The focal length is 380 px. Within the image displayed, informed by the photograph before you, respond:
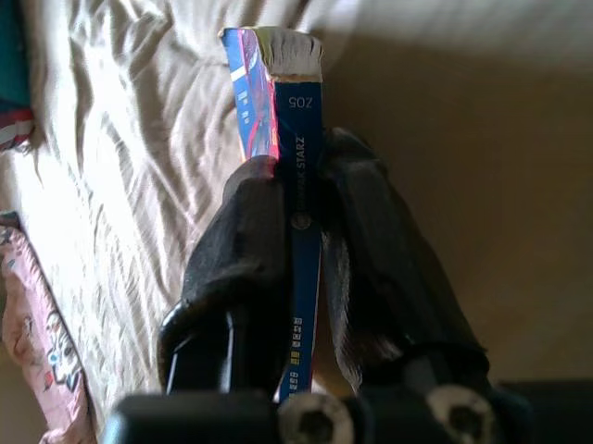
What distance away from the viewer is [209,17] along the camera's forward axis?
257 mm

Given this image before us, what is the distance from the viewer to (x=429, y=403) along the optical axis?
0.059m

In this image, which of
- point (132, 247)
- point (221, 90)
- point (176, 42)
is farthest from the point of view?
point (132, 247)

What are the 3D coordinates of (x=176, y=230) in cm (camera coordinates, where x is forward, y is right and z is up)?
(32.8, -10.4, -1.1)

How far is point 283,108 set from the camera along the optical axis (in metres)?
0.082

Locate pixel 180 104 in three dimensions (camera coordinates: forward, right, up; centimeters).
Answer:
(31.2, -9.6, 9.6)

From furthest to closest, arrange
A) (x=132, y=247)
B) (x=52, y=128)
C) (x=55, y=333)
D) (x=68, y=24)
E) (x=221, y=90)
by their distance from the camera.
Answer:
1. (x=55, y=333)
2. (x=52, y=128)
3. (x=68, y=24)
4. (x=132, y=247)
5. (x=221, y=90)

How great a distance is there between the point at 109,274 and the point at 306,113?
506mm

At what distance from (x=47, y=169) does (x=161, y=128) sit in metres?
0.517

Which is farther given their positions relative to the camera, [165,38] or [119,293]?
[119,293]

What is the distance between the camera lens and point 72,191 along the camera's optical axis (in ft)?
1.979

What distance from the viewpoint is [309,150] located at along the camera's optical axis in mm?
81

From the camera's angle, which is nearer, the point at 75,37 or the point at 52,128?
the point at 75,37

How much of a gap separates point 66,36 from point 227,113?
0.408 m

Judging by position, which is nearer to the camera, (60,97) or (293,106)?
(293,106)

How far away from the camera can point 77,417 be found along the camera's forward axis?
2.591 feet

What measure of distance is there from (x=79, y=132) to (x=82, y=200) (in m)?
0.104

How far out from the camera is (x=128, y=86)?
0.385m

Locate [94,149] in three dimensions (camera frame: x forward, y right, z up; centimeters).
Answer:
(49.4, -26.6, 9.2)

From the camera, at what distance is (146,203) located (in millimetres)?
362

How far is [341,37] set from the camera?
0.472ft

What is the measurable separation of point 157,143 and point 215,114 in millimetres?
105

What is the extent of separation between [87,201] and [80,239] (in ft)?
0.330
